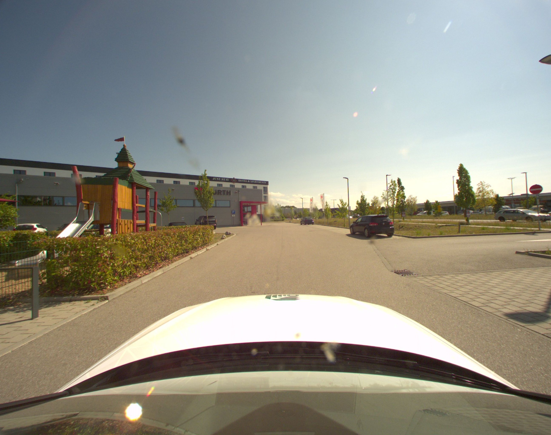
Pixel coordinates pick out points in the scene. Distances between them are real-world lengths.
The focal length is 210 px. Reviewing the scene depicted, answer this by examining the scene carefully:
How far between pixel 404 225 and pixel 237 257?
972 inches

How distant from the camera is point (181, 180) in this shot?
58.6 meters

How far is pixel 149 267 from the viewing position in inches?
233

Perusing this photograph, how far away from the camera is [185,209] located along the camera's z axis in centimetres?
3153

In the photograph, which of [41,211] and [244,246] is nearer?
[244,246]

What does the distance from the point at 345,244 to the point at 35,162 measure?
64.5m

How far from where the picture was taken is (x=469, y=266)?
224 inches

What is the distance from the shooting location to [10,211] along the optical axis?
351 inches

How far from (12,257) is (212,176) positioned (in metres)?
62.5

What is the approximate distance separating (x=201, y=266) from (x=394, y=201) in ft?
71.7

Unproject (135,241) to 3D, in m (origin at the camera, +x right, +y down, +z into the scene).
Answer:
(-3.56, 0.62, 5.12)

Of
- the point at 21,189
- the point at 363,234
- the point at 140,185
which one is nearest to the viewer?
the point at 140,185

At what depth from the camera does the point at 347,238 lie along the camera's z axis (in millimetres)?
13476

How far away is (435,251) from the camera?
781 cm

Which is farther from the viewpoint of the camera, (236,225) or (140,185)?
(236,225)

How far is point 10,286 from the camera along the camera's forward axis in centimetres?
486

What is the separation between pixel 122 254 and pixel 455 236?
15.5 metres

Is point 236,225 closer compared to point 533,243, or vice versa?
point 533,243

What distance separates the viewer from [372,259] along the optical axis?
7.01 metres

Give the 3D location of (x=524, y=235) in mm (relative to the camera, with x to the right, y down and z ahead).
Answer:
(13310, 1013, 11189)

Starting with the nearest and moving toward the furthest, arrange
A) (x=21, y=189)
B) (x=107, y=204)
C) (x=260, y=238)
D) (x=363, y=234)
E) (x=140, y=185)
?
(x=107, y=204), (x=140, y=185), (x=260, y=238), (x=363, y=234), (x=21, y=189)

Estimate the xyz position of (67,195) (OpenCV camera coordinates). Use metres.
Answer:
(-25.11, -2.38, 24.49)

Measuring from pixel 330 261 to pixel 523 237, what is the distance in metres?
11.4
